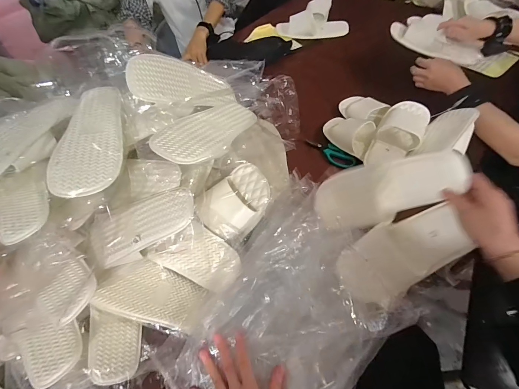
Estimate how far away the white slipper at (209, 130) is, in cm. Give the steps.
Edge pixels: (153, 151), (256, 117)
Actual size parallel to the image plane ≈ 19.9 cm
Apparent size = sqrt((256 - 153)^2 + (151 - 117)^2) = 108 px
Focal length ≈ 280 px
Depth = focal length * actual size / apparent size = 280 * 19.9 / 108 = 51.6 cm
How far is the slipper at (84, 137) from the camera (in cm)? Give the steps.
Edge pixels: (116, 88), (62, 197)
Actual size parallel to the image plane ≈ 20.8 cm
Apparent size = sqrt((116 - 62)^2 + (197 - 88)^2) = 122 px
Depth = focal length * actual size / apparent size = 280 * 20.8 / 122 = 47.7 cm
